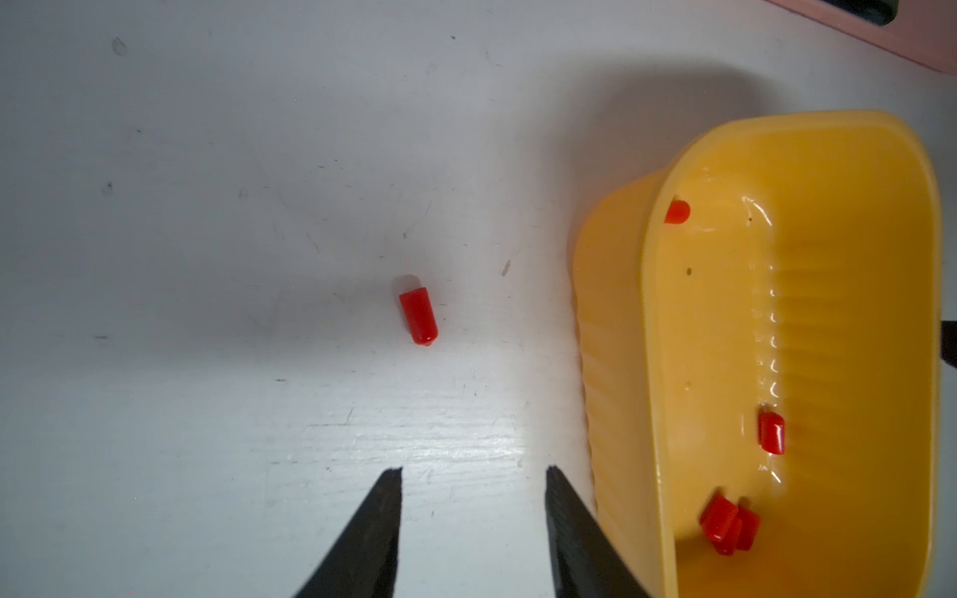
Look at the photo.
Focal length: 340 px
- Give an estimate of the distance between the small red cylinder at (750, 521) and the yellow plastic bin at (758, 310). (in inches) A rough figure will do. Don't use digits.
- five inches
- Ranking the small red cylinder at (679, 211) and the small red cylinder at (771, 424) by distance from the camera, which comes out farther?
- the small red cylinder at (771, 424)
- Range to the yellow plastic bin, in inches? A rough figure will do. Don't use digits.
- eight inches
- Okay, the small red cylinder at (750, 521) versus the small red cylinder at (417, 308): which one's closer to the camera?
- the small red cylinder at (417, 308)
